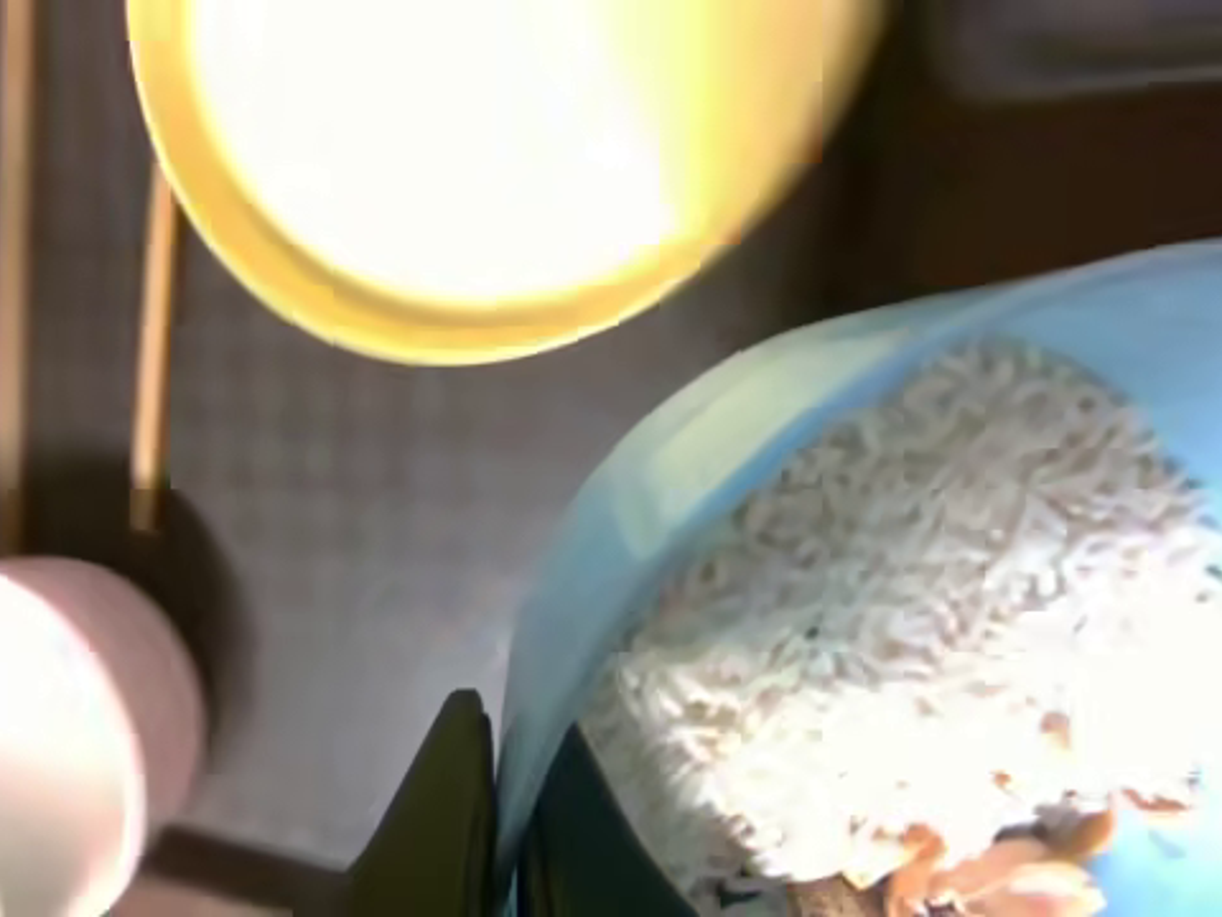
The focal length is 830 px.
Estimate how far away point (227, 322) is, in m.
0.248
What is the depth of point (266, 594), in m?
0.259
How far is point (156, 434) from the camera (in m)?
0.262
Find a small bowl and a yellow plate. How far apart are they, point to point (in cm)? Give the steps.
Small bowl: at (6, 689), depth ≈ 23.5 cm
Yellow plate: at (464, 169), depth ≈ 21.6 cm
Offset in the image plane ≈ 19.3 cm
Depth offset = 23.5 - 21.6 = 1.9 cm
Distance = √(offset in the image plane² + depth offset²) = √(19.3² + 1.9²) = 19.4 cm
